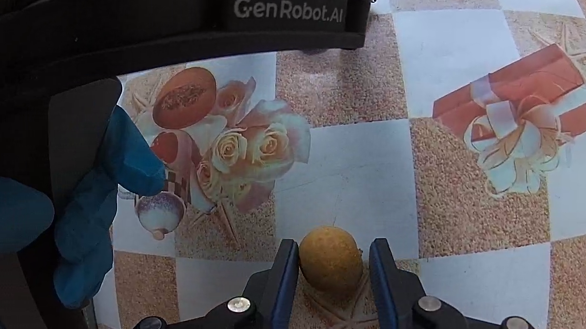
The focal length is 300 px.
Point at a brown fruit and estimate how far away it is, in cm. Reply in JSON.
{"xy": [330, 257], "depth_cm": 10.9}
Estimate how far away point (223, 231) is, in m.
0.14
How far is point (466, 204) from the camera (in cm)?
12.2
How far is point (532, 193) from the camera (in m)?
0.12
